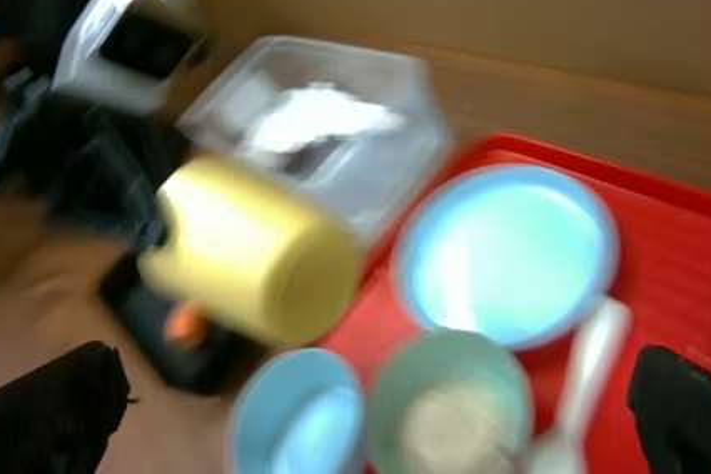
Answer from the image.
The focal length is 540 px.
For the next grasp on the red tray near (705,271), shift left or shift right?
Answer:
right
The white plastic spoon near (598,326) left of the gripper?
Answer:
nope
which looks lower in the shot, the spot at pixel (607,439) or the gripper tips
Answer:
the spot at pixel (607,439)
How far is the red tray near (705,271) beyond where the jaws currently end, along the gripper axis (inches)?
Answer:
10.3 inches
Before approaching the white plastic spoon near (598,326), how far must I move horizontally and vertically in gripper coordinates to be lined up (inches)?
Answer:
right 6.4 inches, down 7.8 inches
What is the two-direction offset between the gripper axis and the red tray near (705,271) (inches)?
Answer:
right 9.5 inches, down 6.3 inches
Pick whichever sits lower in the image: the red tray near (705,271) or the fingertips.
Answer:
the fingertips
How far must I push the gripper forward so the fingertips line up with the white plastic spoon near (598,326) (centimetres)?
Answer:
24.6 centimetres
